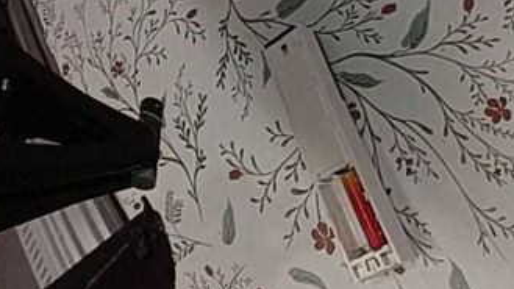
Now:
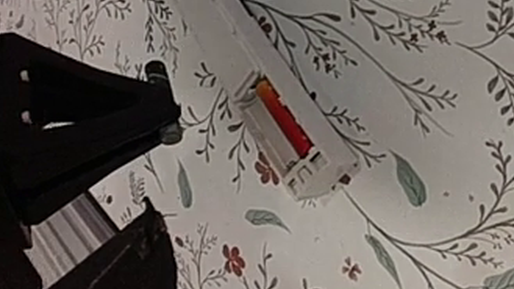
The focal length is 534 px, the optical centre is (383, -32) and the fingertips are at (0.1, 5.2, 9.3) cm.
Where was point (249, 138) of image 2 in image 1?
[312, 206]
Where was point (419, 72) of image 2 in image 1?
[494, 202]
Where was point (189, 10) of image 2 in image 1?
[283, 75]
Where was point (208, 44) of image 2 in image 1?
[299, 115]
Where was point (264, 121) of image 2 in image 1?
[340, 203]
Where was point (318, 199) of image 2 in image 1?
[368, 279]
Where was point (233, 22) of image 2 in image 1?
[330, 106]
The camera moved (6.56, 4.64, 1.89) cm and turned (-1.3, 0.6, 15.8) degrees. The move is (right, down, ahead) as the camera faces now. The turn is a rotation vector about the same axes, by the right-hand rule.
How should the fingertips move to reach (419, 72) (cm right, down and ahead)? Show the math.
In image 1: (494, 202)
Lens distortion: too large to triangulate
Depth ≈ 22.8 cm
Right of the camera = (x − centre x) × depth ÷ focal length = (419 − 383) × 22.8 ÷ 534 = 1.5 cm
Down from the camera = (y − centre y) × depth ÷ focal length = (72 − (-32)) × 22.8 ÷ 534 = 4.4 cm
Offset = (right, down, depth) − fingertips = (1.5, 4.4, 22.8) − (0.1, 5.2, 9.3) = (1.4, -0.8, 13.5) cm
Would the fingertips close on that exact spot? no
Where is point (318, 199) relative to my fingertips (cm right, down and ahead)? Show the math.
In image 1: (368, 279)
Lens distortion: too large to triangulate
Depth ≈ 24.0 cm
Right of the camera ≈ -3.2 cm
Down from the camera ≈ 11.1 cm
Offset = (right, down, depth) − fingertips = (-3.2, 11.1, 24.0) − (0.1, 5.2, 9.3) = (-3.3, 5.9, 14.7) cm
Would the fingertips close on that exact spot? no
